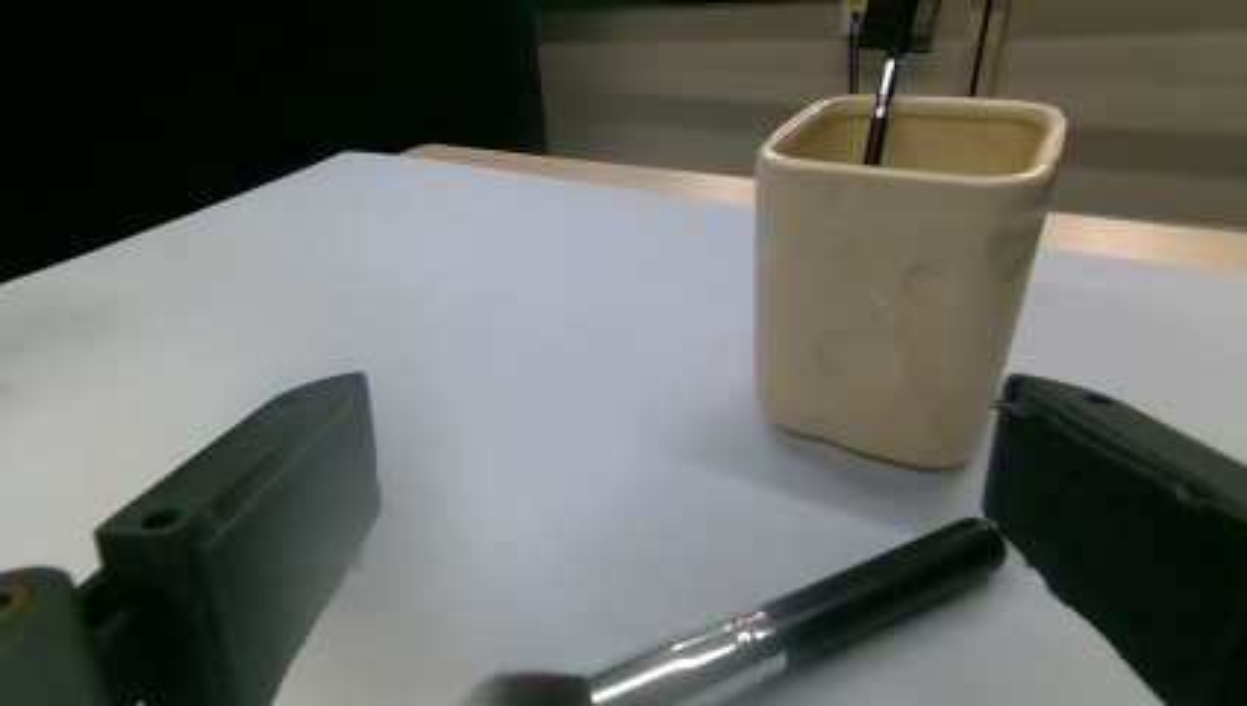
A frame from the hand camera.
To push the cream square cup off the farther of the photo's left and right edges, which side of it do I poke, left or right?
=> right
Someone directly behind the camera, looking where it looks, wants to face the cream square cup. Should they turn right or left?
=> right
